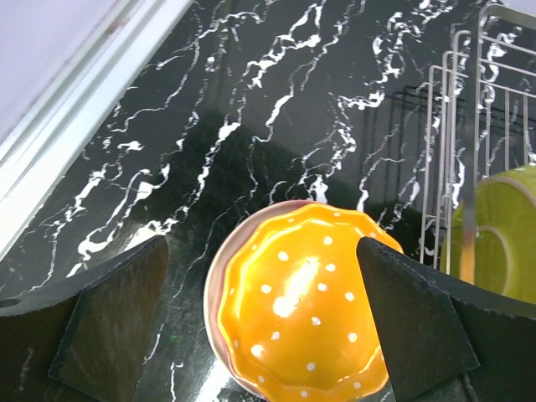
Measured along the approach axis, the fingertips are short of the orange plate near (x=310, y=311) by 46 mm.
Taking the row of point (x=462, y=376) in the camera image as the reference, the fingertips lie above it.
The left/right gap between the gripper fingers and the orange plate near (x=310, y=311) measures 42 mm right.
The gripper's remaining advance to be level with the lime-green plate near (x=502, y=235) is 74 mm.
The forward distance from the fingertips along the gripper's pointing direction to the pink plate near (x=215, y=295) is 58 mm.
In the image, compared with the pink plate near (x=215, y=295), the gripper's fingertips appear higher.
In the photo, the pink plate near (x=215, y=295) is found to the left of the gripper.
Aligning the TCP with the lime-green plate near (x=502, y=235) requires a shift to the right.
